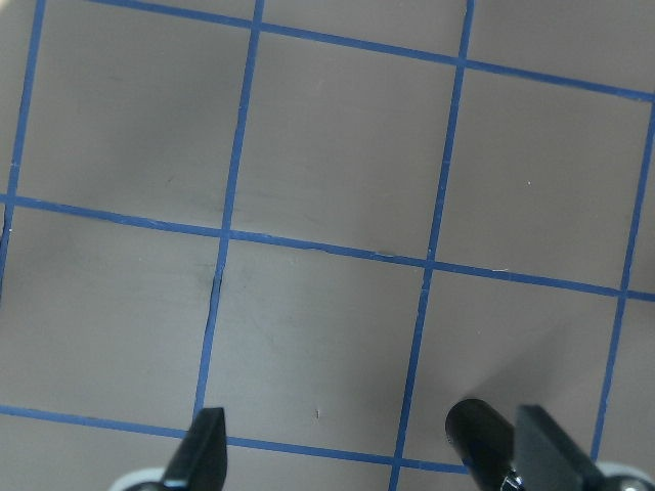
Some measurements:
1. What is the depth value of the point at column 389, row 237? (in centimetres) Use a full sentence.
Along the camera's viewing axis, the point at column 389, row 237 is 55.4 cm out.
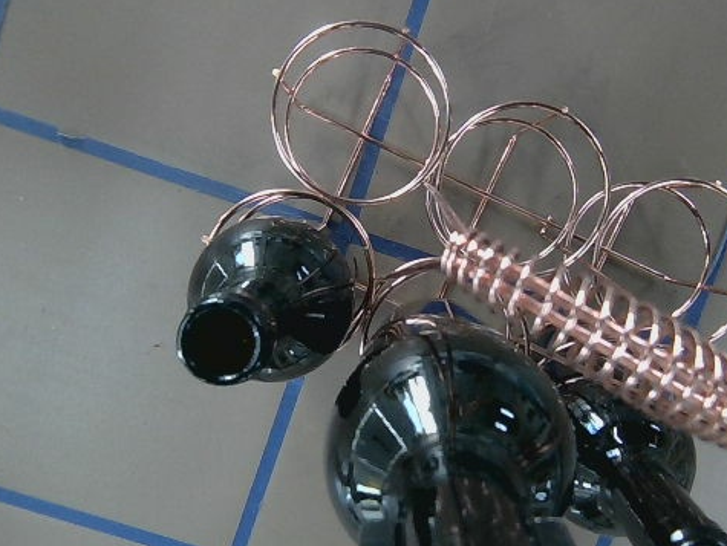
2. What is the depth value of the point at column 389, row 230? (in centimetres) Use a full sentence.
Along the camera's viewing axis, the point at column 389, row 230 is 45.7 cm out.
